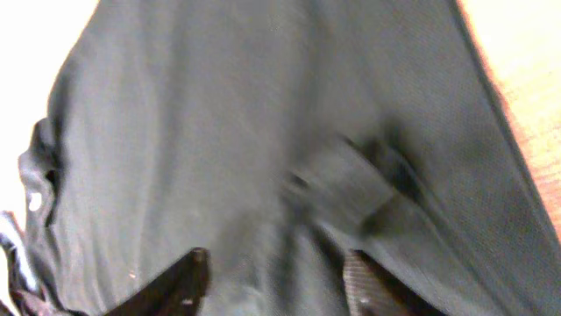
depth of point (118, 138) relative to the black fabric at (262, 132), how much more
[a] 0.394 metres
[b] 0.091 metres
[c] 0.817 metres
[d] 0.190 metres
[b] 0.091 metres
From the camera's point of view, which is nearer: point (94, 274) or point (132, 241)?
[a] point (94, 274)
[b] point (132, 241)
[b] point (132, 241)
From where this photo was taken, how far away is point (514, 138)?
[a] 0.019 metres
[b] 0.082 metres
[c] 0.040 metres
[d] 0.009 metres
[b] 0.082 metres
